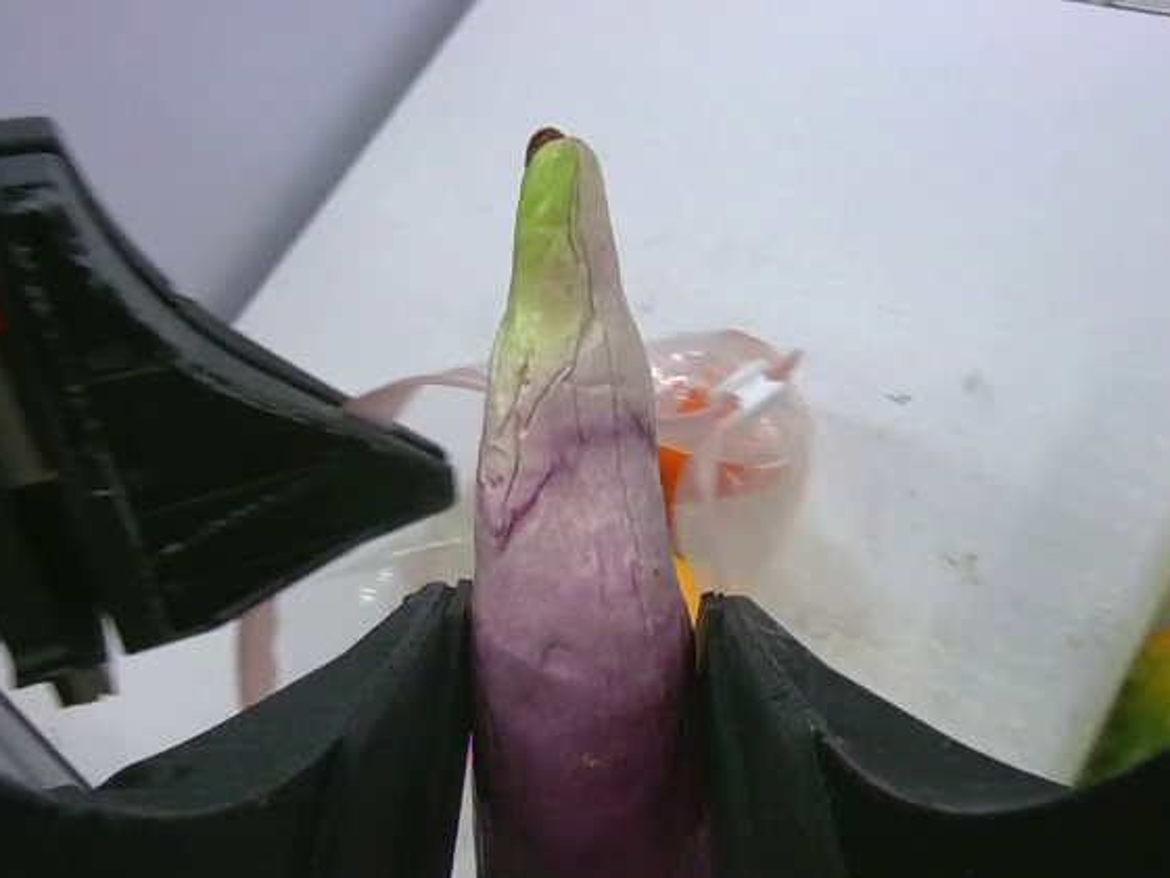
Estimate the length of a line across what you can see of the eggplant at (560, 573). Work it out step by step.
Physical size ~ 2.7 cm
Opposite edges: (472, 583), (673, 562)
Apparent size = sqrt((673 - 472)**2 + (583 - 562)**2) = 202 px
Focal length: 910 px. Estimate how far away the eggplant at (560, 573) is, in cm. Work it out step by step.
Depth = focal length * physical size / apparent size = 910 * 2.7 / 202 = 12.2 cm
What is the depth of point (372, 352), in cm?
60.4
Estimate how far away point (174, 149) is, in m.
0.594
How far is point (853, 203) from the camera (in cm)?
53.1
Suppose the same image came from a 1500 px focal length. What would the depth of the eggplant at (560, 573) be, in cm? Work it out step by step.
Depth = focal length * physical size / apparent size = 1500 * 2.7 / 202 = 20.0 cm
